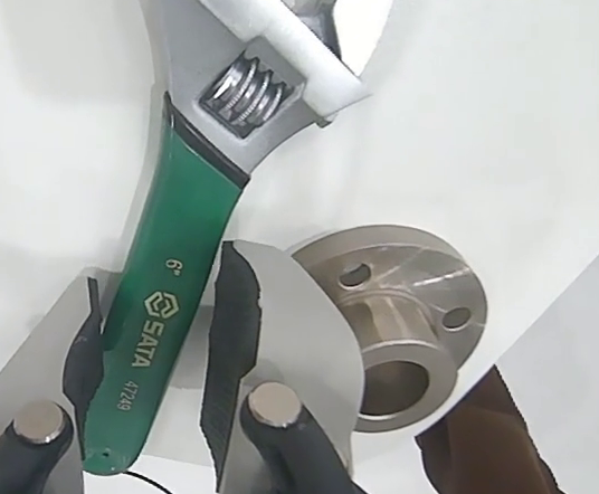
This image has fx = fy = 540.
Prompt: Calculate the distance from the point at (540, 6) to the wrench at pixel (218, 153). Round it. Answer in a sentence.
Response: A string stretched from the point at (540, 6) to the wrench at pixel (218, 153) would measure 0.06m.

Prompt: How far back from the lens is the wrench at pixel (218, 153)? Round it. Answer in a sentence.
Response: The camera is separated from the wrench at pixel (218, 153) by 0.10m.

Prompt: please estimate depth for the point at (125, 231)
Round it. Answer in a sentence.
Response: In this image, the depth of the point at (125, 231) is roughly 0.11m.

Prompt: Tell me if the point at (393, 386) is nearer to the camera than 0.06m.
Response: no

Prompt: Which of the point at (576, 5) and the point at (543, 469) is at the front, depth-wise? Answer in a sentence.
Response: For the point at (576, 5) versus the point at (543, 469), closer to the camera is the point at (576, 5).

Prompt: the depth at the point at (496, 15)? Round it. Answer in a sentence.
Response: Seen from the camera, the point at (496, 15) lies at a depth of 0.10m.

